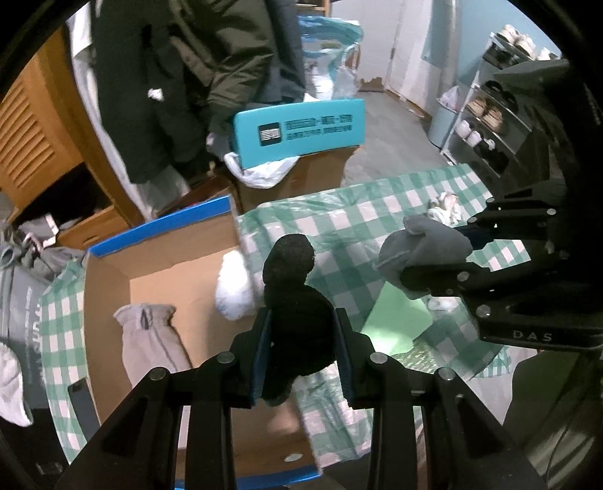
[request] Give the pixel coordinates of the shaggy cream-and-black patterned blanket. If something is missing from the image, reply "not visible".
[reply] not visible
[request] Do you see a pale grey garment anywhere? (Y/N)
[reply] Y.
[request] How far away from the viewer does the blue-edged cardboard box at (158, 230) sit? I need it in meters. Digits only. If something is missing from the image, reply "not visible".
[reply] 0.250
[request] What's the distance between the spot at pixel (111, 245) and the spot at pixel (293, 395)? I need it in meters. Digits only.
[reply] 0.308
